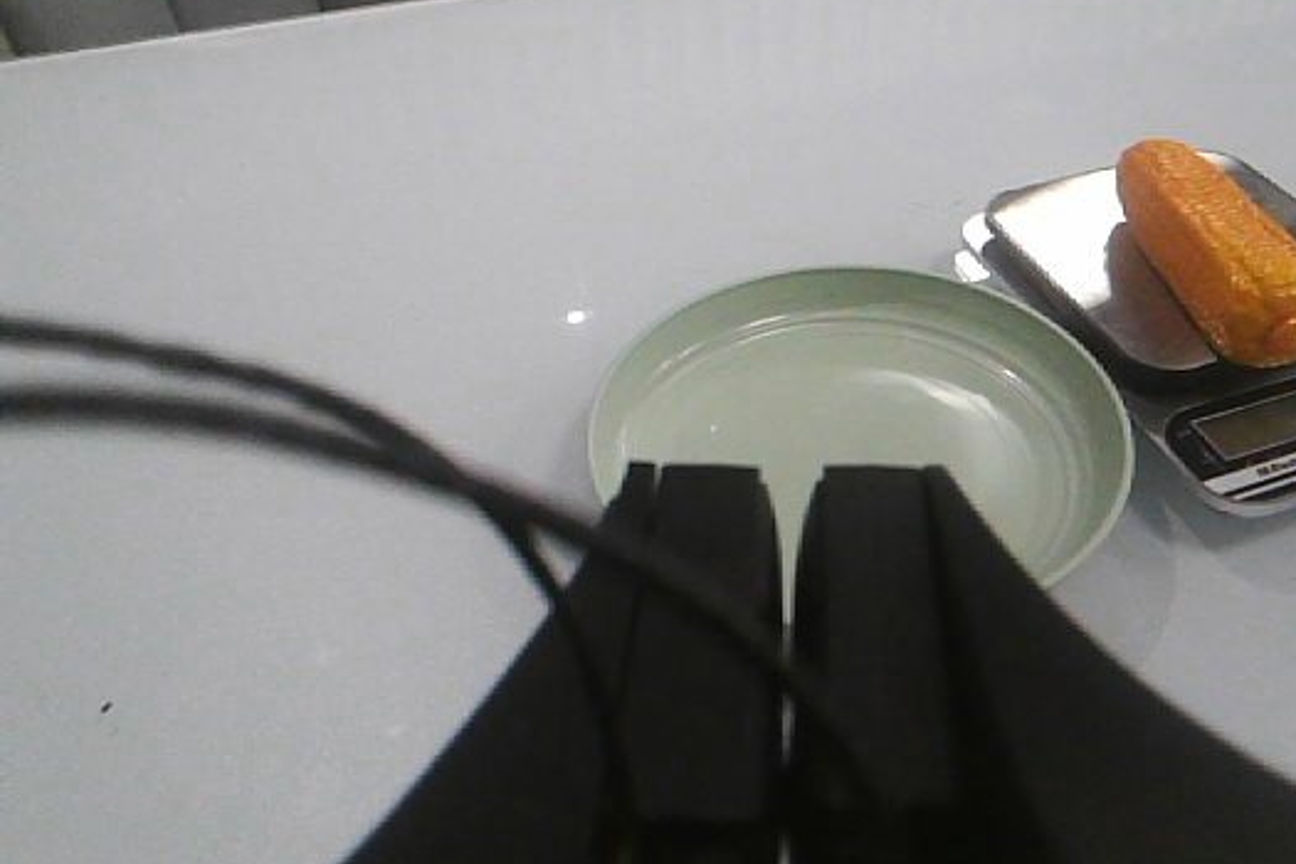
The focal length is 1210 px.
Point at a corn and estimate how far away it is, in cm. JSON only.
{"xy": [1252, 290], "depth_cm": 43.9}
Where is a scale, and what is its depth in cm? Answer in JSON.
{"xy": [1265, 443], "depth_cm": 44.1}
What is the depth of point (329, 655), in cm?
40.0
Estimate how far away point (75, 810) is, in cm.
35.6
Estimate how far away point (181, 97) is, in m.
0.754
